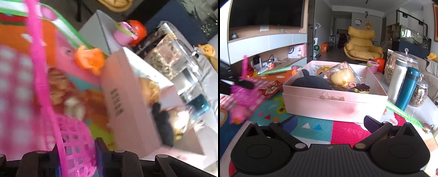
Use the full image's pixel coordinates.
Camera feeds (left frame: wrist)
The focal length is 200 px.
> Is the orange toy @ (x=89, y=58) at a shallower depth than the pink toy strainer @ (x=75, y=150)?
No.
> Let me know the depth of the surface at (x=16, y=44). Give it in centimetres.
Approximately 25.3 cm.
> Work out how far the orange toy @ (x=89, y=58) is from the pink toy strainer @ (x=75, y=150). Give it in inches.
Approximately 9.2 in.
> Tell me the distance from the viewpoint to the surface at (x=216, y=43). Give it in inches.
Approximately 100.1 in.
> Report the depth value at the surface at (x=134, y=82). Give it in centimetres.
Approximately 29.7 cm.
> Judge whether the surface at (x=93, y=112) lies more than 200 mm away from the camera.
Yes.
